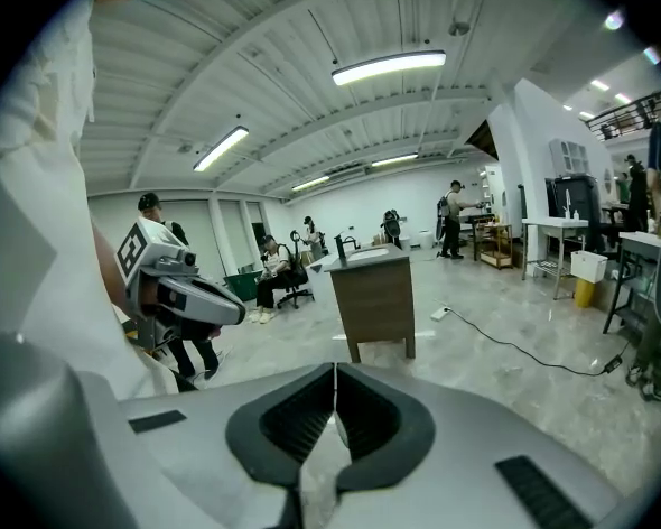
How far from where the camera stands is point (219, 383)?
1126mm

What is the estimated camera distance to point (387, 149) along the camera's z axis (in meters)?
3.318

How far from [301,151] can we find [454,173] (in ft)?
13.473

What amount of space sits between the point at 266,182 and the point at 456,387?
5.239 metres

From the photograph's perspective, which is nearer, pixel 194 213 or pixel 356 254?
pixel 356 254

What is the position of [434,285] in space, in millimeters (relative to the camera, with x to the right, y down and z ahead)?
(1416, 266, 2079)

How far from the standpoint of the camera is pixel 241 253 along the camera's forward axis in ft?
13.724

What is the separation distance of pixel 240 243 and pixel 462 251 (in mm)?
5431

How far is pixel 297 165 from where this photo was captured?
3.758 m

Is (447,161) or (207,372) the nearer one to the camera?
(207,372)

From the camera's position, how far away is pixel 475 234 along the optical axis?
254.2 cm

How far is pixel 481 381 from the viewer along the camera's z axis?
632 mm

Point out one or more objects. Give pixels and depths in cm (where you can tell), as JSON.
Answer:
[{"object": "white sleeve", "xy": [36, 210]}, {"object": "pale marbled floor", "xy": [484, 378]}, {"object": "dark wooden cabinet", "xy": [374, 305], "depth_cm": 97.9}, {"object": "black cable", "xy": [512, 344]}]

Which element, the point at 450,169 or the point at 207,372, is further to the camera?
the point at 450,169

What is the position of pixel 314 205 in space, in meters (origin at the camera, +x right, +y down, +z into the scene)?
(-0.525, -1.889, 5.332)

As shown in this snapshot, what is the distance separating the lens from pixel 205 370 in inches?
50.25

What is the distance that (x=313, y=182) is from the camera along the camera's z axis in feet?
14.557

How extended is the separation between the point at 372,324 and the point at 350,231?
4349mm
